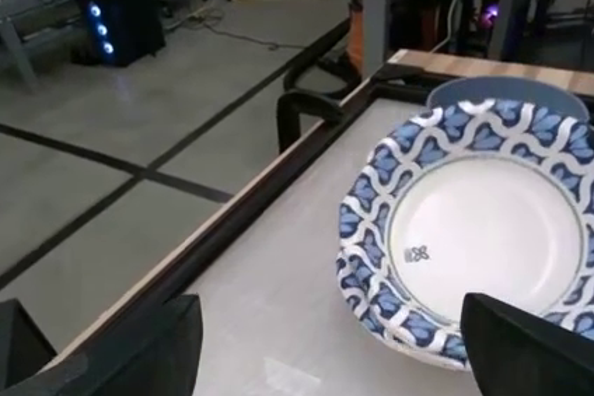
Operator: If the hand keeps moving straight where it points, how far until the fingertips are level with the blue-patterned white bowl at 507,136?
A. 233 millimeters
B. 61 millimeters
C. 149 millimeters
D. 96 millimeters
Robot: A. 233 millimeters
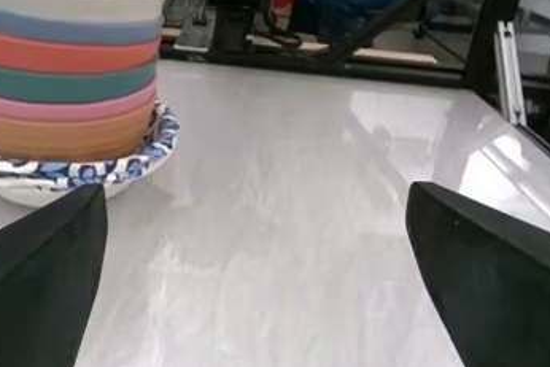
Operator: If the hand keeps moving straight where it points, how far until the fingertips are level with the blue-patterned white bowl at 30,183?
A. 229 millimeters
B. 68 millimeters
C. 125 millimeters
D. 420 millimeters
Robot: A. 229 millimeters
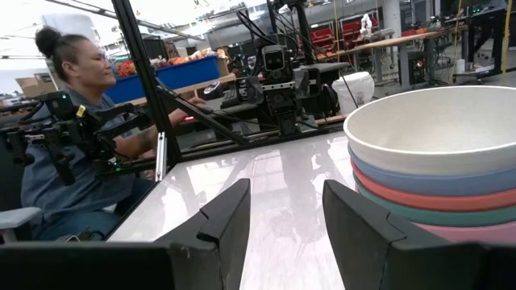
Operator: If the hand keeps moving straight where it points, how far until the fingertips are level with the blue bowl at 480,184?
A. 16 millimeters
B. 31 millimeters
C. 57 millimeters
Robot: C. 57 millimeters
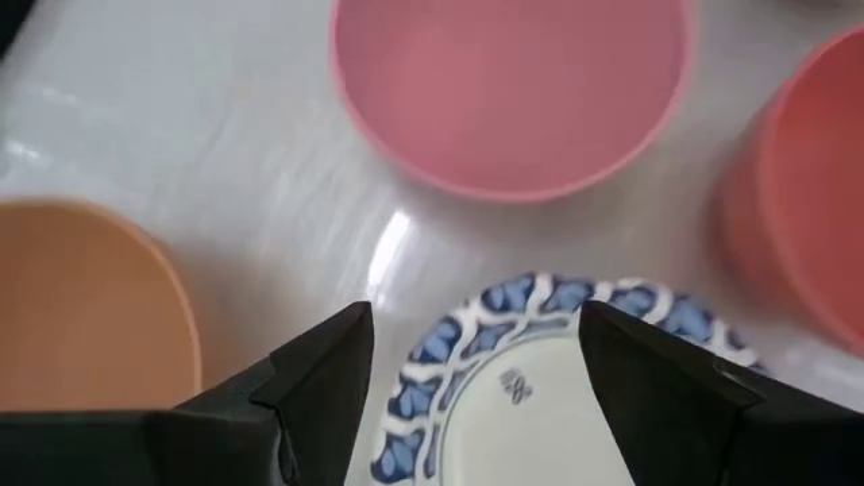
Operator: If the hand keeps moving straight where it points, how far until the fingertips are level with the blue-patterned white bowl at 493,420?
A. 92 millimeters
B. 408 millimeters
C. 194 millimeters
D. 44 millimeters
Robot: A. 92 millimeters
